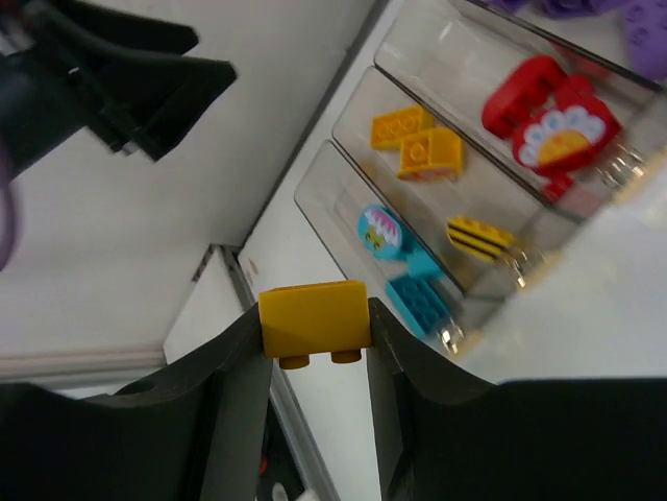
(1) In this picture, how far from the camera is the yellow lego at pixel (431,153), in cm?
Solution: About 34 cm
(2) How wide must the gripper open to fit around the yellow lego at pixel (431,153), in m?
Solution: About 0.05 m
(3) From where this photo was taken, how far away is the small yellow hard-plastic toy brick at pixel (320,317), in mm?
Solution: About 120 mm
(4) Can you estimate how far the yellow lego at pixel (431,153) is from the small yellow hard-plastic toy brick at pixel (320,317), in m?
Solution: About 0.25 m
